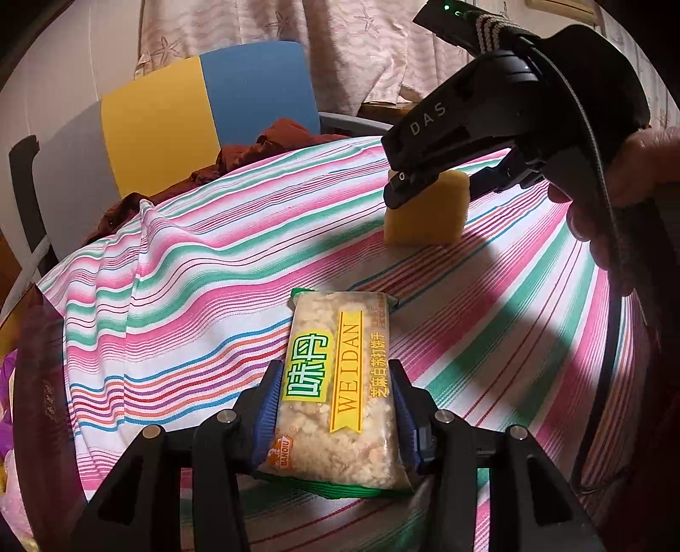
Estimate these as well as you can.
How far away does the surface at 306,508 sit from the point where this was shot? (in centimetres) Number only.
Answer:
8
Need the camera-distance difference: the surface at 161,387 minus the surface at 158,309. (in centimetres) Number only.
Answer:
-4
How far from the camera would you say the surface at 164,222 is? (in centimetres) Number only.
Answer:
22
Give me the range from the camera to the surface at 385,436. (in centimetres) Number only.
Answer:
9
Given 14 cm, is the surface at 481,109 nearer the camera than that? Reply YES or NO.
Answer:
YES
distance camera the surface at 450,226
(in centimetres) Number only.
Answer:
19
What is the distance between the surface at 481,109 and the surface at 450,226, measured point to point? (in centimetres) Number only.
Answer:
13
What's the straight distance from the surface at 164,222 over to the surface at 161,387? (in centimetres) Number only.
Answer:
18
